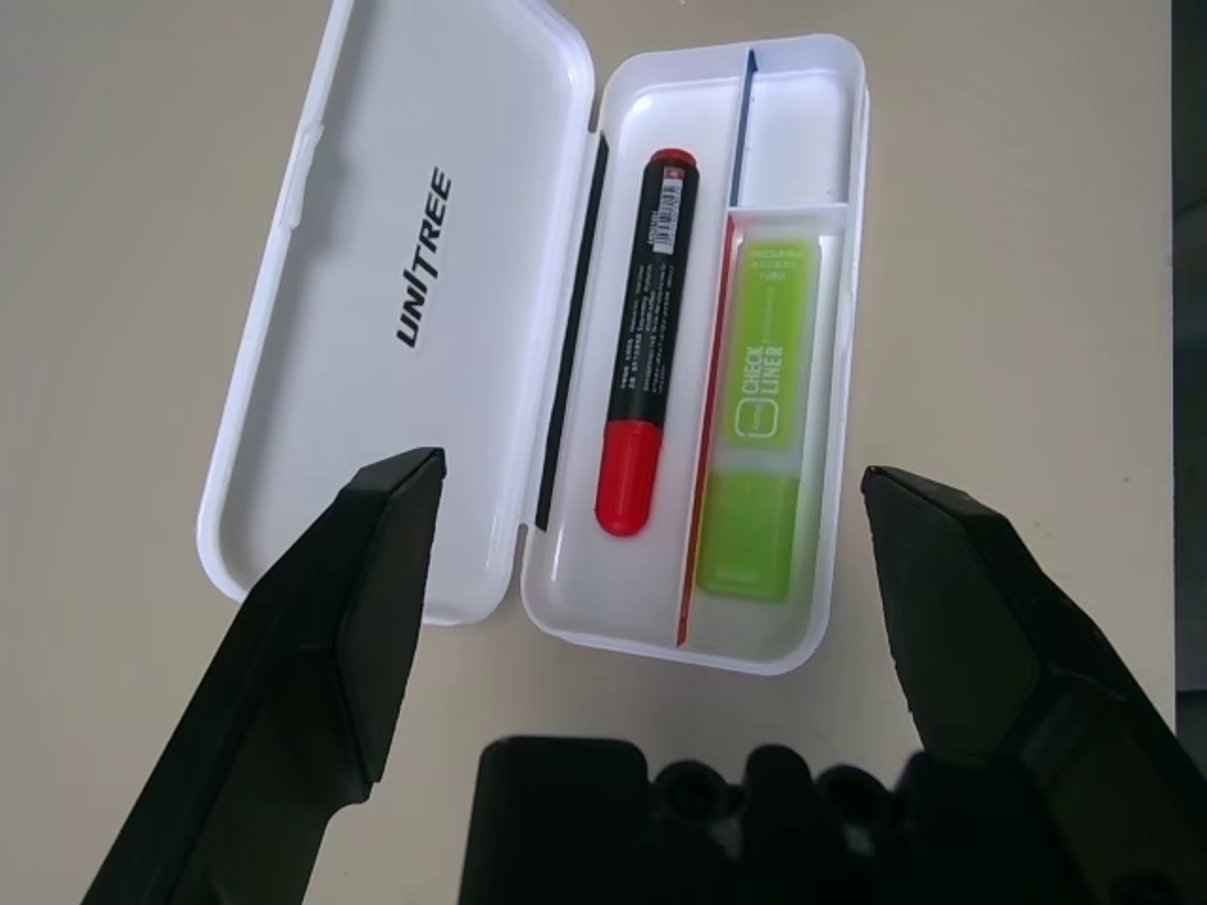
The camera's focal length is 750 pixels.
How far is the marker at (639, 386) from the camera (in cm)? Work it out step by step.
Actual size ≈ 12.3 cm
Edges: (618, 534), (674, 149)
Size in the image = √((674 − 618)² + (534 − 149)²) = 389 px
Depth = focal length × actual size ÷ size in the image = 750 × 12.3 ÷ 389 = 23.7 cm
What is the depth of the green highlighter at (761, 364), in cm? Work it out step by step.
Actual size ≈ 10.6 cm
Edges: (741, 596), (773, 240)
Size in the image = √((773 − 741)² + (596 − 240)²) = 357 px
Depth = focal length × actual size ÷ size in the image = 750 × 10.6 ÷ 357 = 22.3 cm
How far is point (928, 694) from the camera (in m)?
0.10
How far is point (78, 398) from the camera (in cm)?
32.2
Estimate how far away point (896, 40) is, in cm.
24.0
